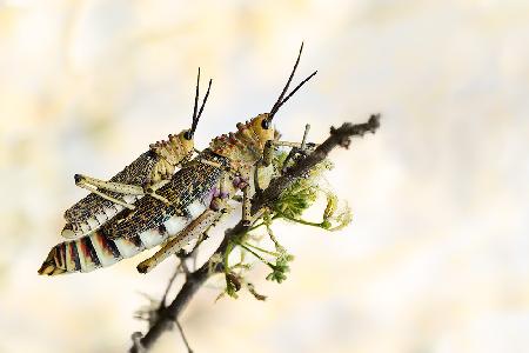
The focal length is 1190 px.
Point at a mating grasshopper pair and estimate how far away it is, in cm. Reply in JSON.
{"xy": [168, 193], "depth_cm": 28.3}
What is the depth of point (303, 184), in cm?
26.6
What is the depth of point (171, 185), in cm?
28.7
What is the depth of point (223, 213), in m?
0.281
